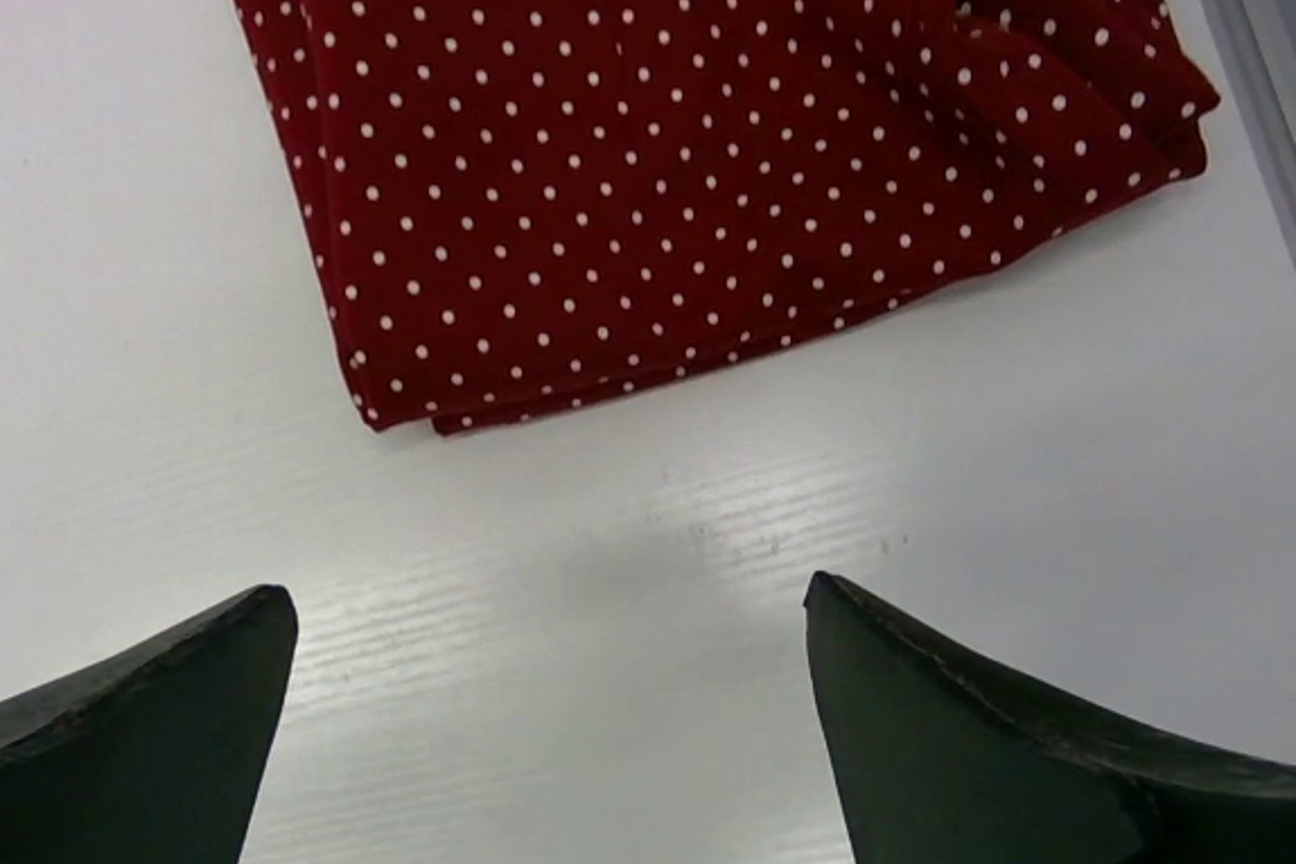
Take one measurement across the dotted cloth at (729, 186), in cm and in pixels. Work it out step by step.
Real span: about 24.8 cm
Endpoints: (294, 186), (1161, 186)
Span in pixels = 1161 - 294 = 867 px
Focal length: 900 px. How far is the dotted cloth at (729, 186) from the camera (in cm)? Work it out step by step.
Depth = focal length * real span / span in pixels = 900 * 24.8 / 867 = 25.7 cm
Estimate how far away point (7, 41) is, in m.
0.326
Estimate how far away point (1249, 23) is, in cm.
30.1
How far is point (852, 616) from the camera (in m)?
0.124
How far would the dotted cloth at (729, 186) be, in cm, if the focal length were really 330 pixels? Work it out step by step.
Depth = focal length * real span / span in pixels = 330 * 24.8 / 867 = 9.4 cm
